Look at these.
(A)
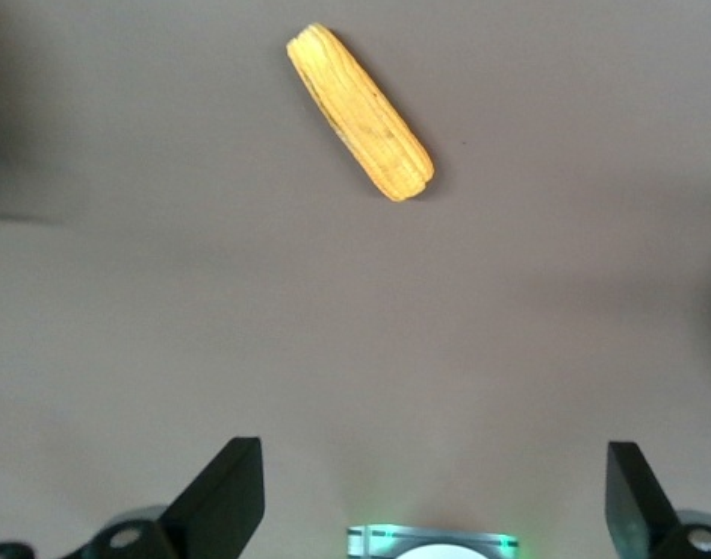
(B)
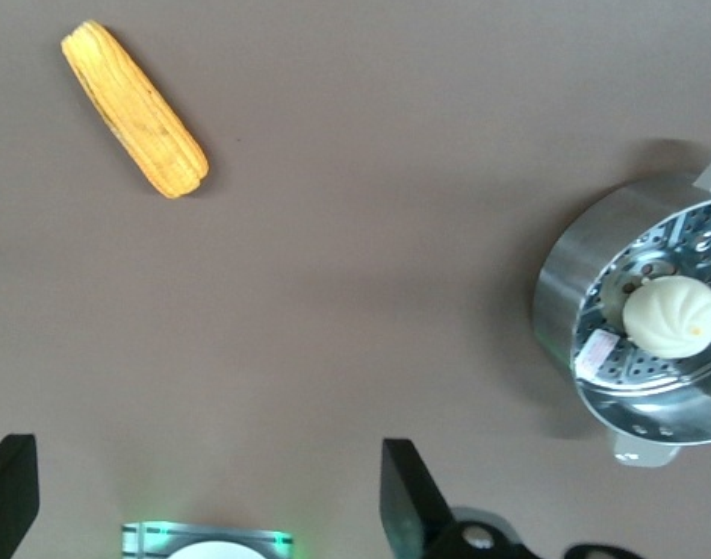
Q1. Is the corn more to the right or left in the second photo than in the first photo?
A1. left

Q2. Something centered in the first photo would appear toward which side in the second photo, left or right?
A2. left

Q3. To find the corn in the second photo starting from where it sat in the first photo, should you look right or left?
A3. left

